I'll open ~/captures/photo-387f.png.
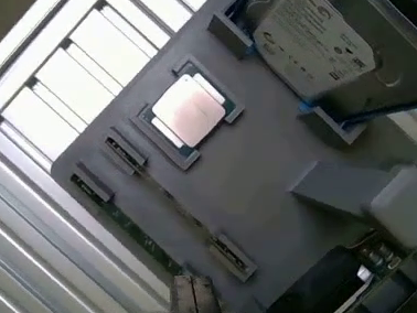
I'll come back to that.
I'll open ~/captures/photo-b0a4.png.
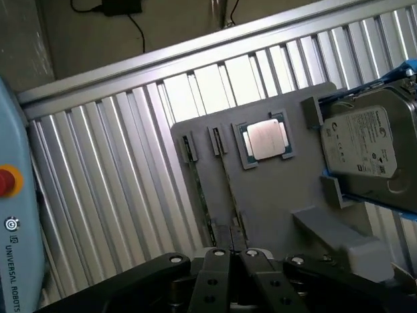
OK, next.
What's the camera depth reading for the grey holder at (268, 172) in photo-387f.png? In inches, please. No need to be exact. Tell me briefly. Somewhere near 13 inches.
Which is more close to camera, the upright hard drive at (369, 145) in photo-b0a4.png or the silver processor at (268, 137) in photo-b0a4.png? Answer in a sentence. It looks like the upright hard drive is nearer.
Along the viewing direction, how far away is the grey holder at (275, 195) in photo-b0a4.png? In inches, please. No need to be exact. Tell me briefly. Looks like 13 inches.
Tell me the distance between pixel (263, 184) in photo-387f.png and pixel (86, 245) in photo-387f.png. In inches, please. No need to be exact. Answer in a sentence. That's roughly 6 inches.
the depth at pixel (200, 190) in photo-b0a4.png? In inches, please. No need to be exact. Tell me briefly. Around 13 inches.
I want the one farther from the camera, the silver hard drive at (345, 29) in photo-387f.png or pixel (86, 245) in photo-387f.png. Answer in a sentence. I'd go with pixel (86, 245) in photo-387f.png.
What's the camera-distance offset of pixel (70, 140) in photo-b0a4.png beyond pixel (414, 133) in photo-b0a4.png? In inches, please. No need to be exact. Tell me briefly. 6 inches behind.
